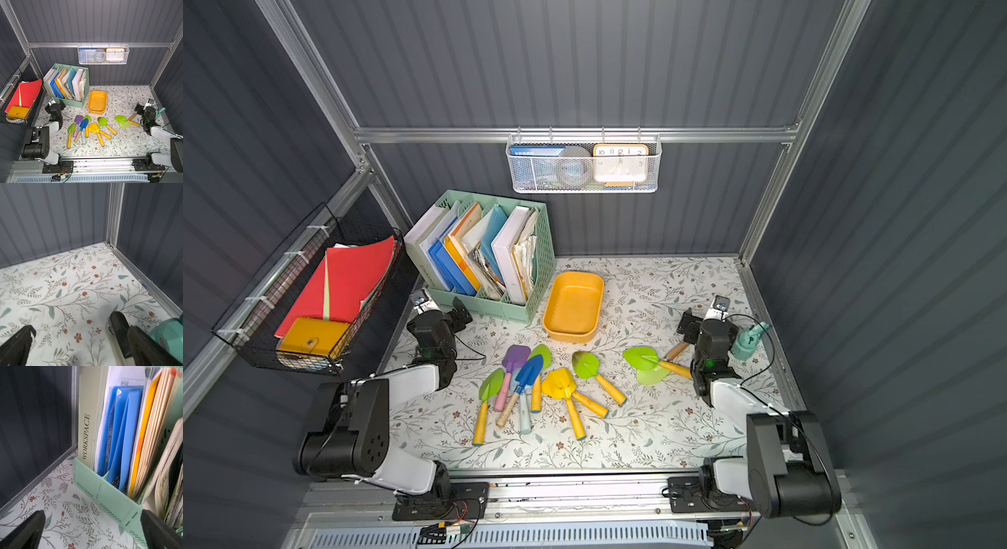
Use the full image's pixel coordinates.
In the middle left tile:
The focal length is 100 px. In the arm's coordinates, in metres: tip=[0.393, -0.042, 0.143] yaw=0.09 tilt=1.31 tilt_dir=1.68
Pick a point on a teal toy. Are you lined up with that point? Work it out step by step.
Teal toy: pixel (180, 339)
Spot straight below the gripper: (87, 364)
Error right in the picture ≈ 0.116 m
Error up in the picture ≈ 0.006 m
Picture right, in the arm's axes = (cos(yaw), sin(yaw)) = (cos(0.09), sin(0.09)) = (0.996, 0.090)
Picture up, in the arm's axes = (-sin(yaw), cos(yaw)) = (-0.090, 0.996)
Move = error right × picture right + error up × picture up = 0.116 × (0.996, 0.090) + 0.006 × (-0.090, 0.996) = (0.115, 0.016) m
New position = tip + move = (0.393, -0.042) + (0.115, 0.016) = (0.508, -0.026) m
Length of the move = √(0.115² + 0.016²) = 0.116 m
Lined up (within 0.02 m)? 0.116 ≥ 0.02, so no
